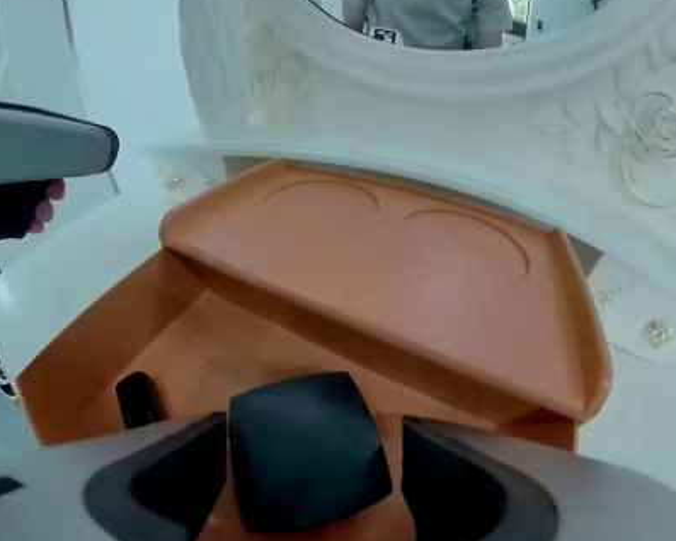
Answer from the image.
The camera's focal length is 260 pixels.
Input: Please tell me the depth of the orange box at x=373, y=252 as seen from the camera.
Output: about 13.9 cm
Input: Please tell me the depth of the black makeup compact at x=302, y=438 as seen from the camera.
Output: about 9.3 cm
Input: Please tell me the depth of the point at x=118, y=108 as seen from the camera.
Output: about 52.8 cm
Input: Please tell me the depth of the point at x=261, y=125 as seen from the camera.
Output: about 33.3 cm
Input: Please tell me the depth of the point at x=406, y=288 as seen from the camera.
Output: about 11.9 cm
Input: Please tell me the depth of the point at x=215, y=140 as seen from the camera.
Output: about 26.5 cm
